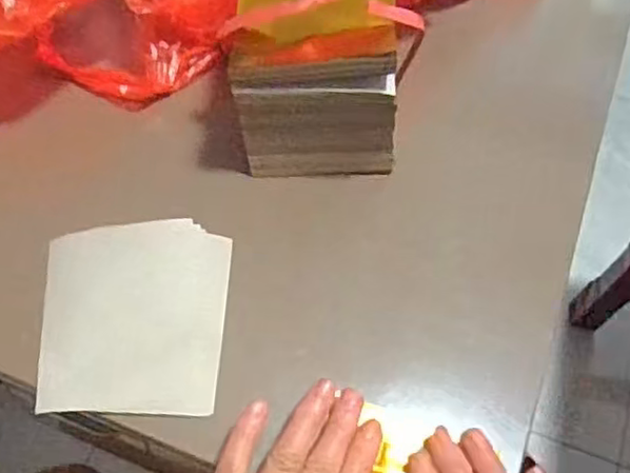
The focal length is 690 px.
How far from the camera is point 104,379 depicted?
36.3 cm

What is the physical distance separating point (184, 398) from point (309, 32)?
0.705 ft

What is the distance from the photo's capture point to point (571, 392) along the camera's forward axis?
129.7 centimetres

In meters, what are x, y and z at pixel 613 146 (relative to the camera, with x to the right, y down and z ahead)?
(0.674, -0.200, 1.659)

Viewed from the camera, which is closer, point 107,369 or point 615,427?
point 107,369

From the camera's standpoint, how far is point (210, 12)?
477 millimetres

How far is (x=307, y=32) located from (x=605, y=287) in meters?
0.997

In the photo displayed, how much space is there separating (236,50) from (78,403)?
0.216 m

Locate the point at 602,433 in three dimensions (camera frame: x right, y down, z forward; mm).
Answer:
(502, 349, 1250)

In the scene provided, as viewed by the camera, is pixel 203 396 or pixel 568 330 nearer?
pixel 203 396

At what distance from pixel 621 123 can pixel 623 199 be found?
0.568 feet

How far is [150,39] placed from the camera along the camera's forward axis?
18.41 inches

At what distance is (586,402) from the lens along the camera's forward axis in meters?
1.278

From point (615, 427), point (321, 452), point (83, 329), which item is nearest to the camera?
point (321, 452)

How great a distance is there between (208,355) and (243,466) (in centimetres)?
7.1

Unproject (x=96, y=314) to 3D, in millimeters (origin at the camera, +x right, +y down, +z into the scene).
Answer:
(-124, 44, 380)

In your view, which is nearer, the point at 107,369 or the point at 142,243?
the point at 107,369

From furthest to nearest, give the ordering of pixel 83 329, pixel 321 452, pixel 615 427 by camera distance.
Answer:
1. pixel 615 427
2. pixel 83 329
3. pixel 321 452

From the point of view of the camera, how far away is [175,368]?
370mm

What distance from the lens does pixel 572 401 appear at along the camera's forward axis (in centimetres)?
129.3

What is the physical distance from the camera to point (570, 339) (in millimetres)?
1305

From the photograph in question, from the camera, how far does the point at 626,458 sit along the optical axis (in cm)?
121.4
